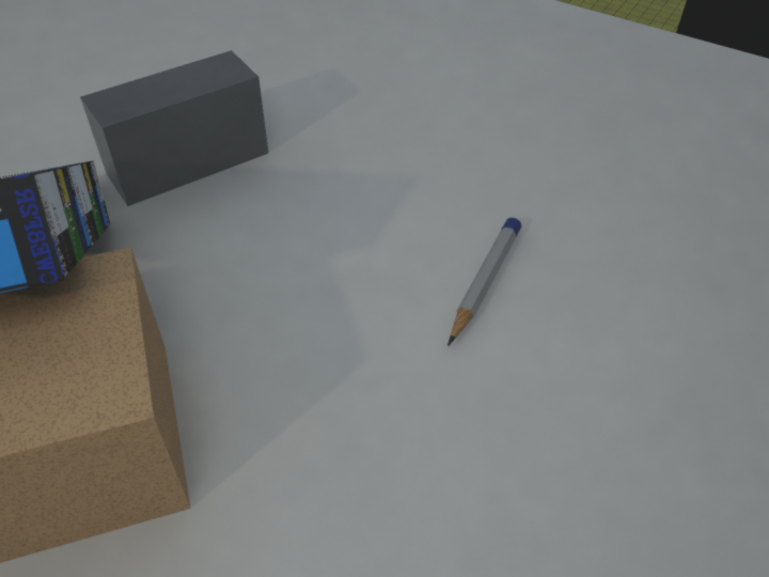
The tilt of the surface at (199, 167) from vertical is 0°.
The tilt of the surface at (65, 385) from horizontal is 0°.
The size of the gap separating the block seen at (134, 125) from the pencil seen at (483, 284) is 16 centimeters.
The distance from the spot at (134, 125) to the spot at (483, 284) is 21 centimeters.
